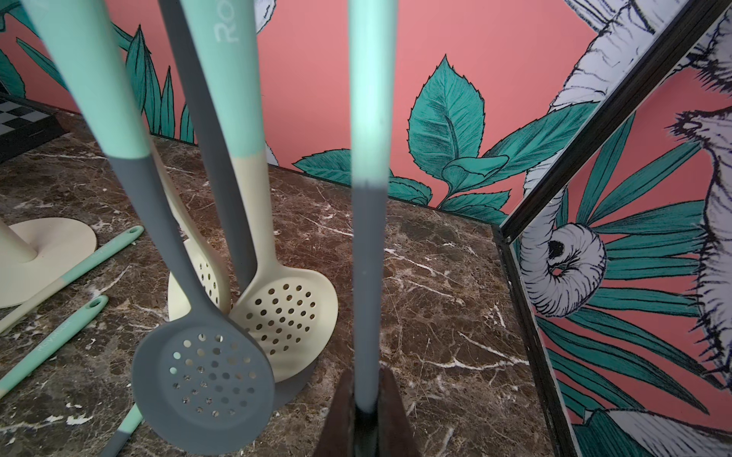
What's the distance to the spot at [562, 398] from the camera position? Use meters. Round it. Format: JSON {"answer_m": 0.43}
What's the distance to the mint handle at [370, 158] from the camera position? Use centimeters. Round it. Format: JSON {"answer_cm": 6}
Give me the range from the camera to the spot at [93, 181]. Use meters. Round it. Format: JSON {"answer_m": 0.45}
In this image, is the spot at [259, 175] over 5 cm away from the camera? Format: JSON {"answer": true}
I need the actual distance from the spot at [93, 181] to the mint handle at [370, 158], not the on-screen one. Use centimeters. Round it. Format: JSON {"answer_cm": 62}
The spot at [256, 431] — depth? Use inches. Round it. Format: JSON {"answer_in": 7}
